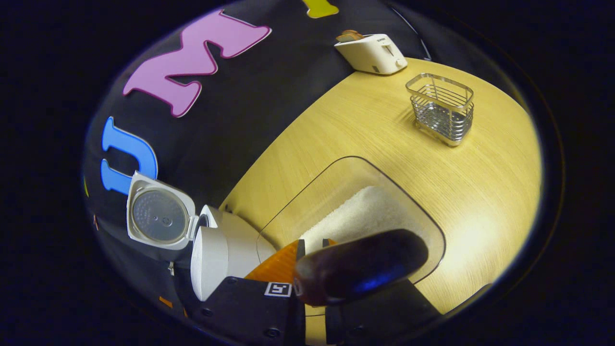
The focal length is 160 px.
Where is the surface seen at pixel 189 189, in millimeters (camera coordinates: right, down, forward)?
(-451, 53, 452)

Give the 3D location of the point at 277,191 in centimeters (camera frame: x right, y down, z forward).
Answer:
(-8.5, 4.3, 41.9)

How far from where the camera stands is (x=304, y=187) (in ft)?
1.194

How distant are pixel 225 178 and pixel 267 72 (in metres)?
0.448

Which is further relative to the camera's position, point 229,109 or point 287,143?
point 287,143

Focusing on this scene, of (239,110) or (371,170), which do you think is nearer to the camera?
(371,170)

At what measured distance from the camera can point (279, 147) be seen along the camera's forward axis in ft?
1.629

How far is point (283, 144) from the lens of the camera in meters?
0.489

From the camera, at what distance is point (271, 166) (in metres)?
0.485

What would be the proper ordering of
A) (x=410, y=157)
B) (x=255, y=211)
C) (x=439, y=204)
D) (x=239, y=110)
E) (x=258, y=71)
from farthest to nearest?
1. (x=255, y=211)
2. (x=239, y=110)
3. (x=258, y=71)
4. (x=410, y=157)
5. (x=439, y=204)

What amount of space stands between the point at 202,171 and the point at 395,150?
22.42 inches

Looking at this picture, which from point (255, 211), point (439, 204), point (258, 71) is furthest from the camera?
point (255, 211)

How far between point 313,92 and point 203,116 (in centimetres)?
36.1

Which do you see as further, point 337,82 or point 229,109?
point 337,82

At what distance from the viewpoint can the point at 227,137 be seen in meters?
0.418

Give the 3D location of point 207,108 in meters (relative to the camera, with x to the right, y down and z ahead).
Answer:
(-0.274, -0.210, 0.311)

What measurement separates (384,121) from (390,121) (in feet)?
0.050

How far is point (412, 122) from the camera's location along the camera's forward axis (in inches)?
9.63

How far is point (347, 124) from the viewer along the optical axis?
36.3 centimetres

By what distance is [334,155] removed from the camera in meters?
0.350

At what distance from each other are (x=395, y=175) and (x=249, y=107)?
16.68 inches

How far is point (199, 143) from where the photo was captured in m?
0.370

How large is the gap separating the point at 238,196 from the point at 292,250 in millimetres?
492
